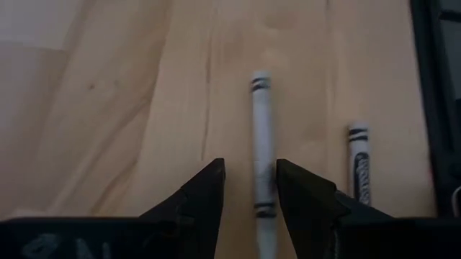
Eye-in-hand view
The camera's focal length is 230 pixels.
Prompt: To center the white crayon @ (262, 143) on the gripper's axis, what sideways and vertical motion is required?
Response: Right 0.3 cm / up 1.5 cm.

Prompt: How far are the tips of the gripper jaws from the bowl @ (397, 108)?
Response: Not visible.

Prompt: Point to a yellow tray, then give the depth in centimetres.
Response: Yellow tray not visible.

